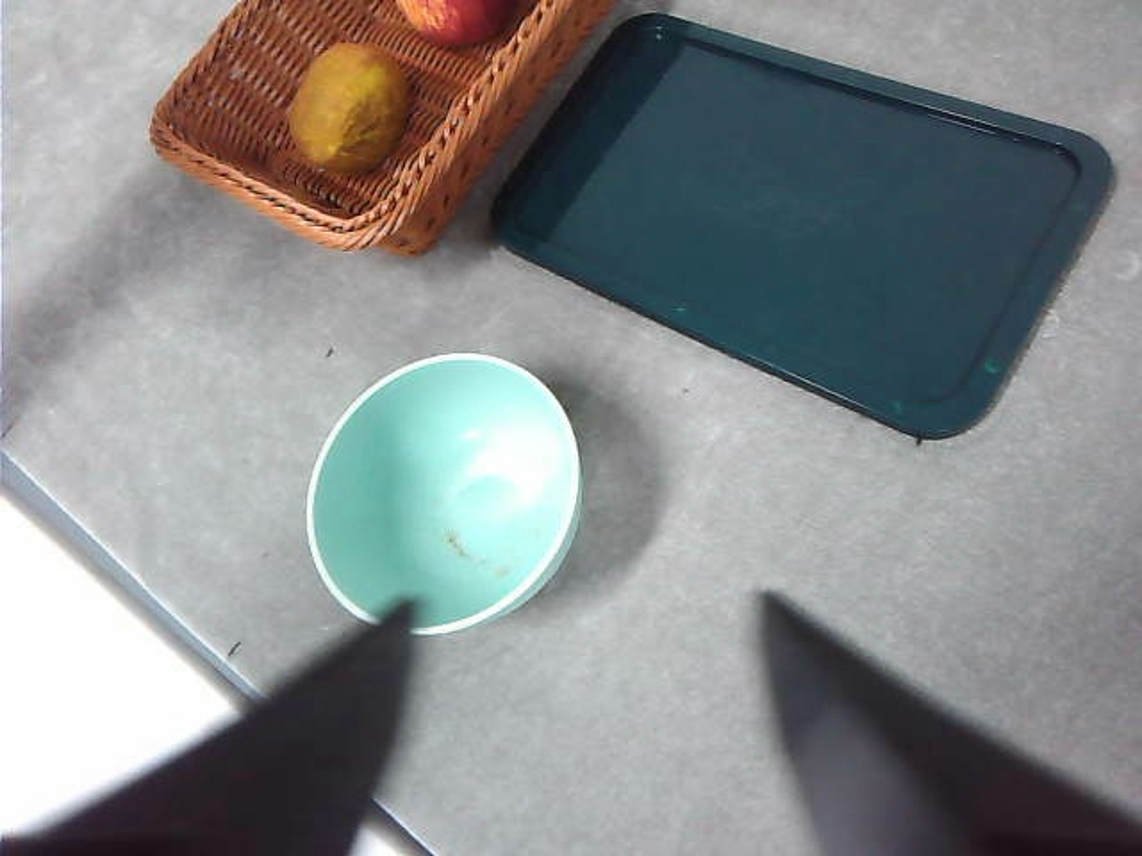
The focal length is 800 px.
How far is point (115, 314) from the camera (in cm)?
48.9
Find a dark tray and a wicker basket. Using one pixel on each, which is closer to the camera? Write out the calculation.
Dark tray: at (862, 232), depth ≈ 37.9 cm
Wicker basket: at (220, 129), depth ≈ 47.7 cm
Depths: 37.9 < 47.7
Closer: dark tray
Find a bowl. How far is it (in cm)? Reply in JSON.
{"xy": [441, 507], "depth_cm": 38.7}
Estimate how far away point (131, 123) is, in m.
0.550
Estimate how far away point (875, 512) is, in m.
0.337
